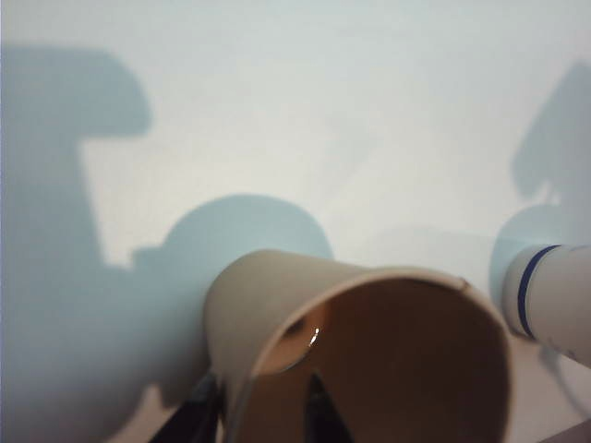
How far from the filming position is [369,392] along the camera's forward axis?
0.150 metres

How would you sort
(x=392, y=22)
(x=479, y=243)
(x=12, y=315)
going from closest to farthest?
(x=12, y=315), (x=392, y=22), (x=479, y=243)

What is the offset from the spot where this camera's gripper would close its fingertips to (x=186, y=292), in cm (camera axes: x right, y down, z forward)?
(-3.8, -1.0, 7.5)

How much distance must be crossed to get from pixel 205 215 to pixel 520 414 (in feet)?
0.735

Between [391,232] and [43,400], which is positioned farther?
[391,232]

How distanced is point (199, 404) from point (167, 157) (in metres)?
0.105

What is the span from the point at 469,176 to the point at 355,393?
12.9 centimetres

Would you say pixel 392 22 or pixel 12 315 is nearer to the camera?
pixel 12 315

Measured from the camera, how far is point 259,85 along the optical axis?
17.3cm

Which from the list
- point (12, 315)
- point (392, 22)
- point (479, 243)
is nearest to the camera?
point (12, 315)

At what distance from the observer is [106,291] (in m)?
0.159

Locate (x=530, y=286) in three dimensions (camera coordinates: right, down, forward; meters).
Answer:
(0.118, 0.033, 0.219)

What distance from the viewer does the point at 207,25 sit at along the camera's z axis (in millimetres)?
163

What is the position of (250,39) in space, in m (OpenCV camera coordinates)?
(-0.021, -0.074, 0.170)

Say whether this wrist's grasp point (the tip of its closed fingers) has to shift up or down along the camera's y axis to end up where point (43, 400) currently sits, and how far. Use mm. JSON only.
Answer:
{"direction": "down", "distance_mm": 27}

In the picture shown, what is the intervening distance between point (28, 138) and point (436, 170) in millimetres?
175

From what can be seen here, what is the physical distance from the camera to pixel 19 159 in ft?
0.473

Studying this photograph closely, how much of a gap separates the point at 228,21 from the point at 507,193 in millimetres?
168

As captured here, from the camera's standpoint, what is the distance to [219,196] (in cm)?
17.1

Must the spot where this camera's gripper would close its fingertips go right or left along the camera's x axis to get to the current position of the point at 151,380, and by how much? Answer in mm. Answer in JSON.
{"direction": "left", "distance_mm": 51}

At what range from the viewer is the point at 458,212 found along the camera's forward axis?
0.220 meters

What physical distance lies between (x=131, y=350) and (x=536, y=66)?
247mm

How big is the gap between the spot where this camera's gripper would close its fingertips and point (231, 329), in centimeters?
2.3

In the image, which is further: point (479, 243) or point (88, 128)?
point (479, 243)

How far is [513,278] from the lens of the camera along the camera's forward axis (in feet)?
0.753

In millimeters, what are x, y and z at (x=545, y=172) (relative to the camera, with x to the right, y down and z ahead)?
(138, -29, 241)

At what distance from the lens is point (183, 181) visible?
16.5 cm
